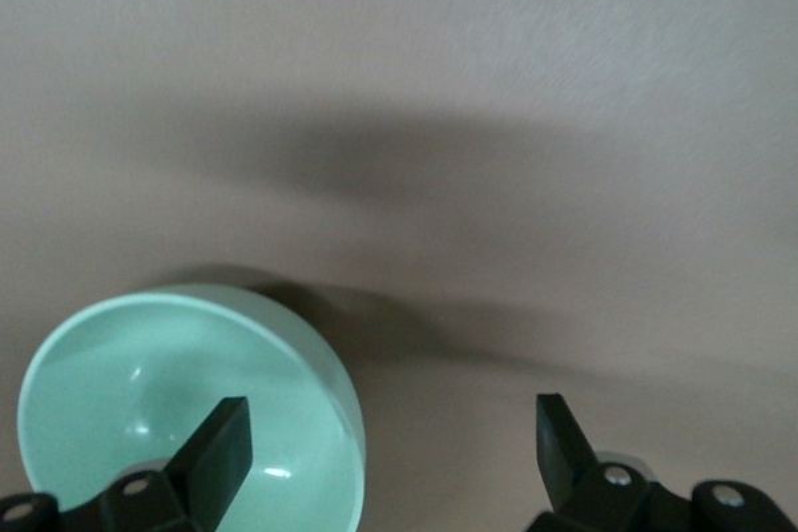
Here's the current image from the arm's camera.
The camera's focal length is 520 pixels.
> Estimate the straight-line distance from the gripper tips to the pale green bowl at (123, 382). I need it in mm. Tell me briefly.
Looks like 143 millimeters.
